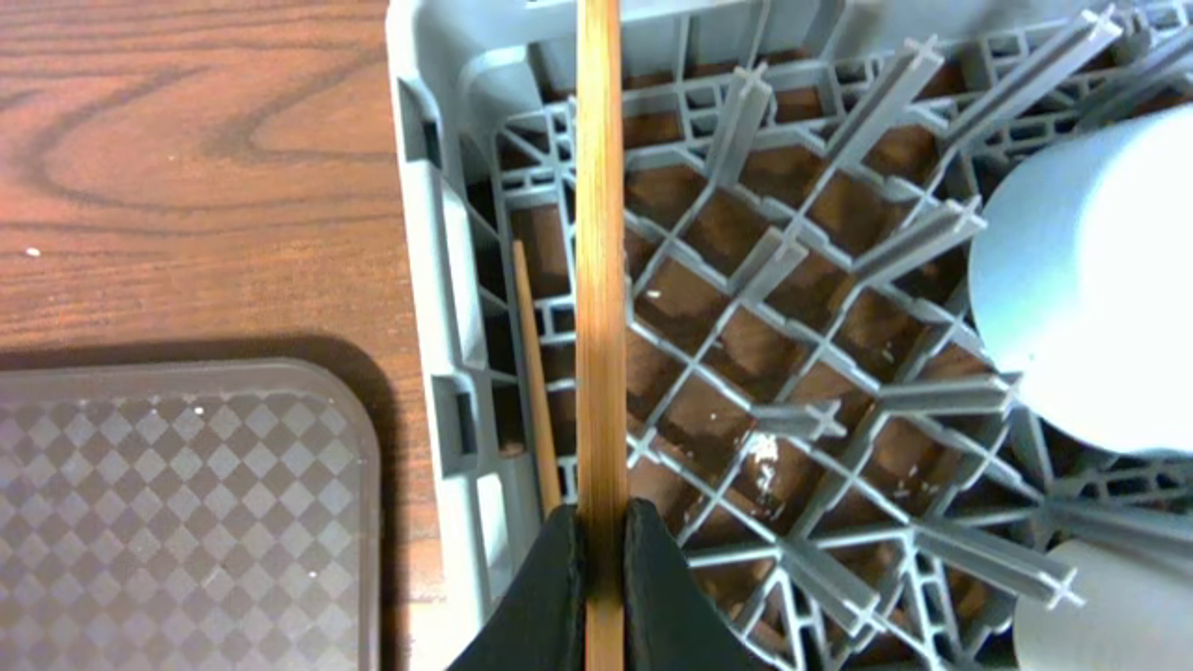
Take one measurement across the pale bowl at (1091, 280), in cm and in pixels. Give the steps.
True size: about 10.1 cm
Opposite edges: (1080, 136), (1080, 440)
Size in pixels = 440 - 136 = 304 px
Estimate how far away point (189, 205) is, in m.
0.29
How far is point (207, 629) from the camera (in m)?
0.27
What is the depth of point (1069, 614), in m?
0.20
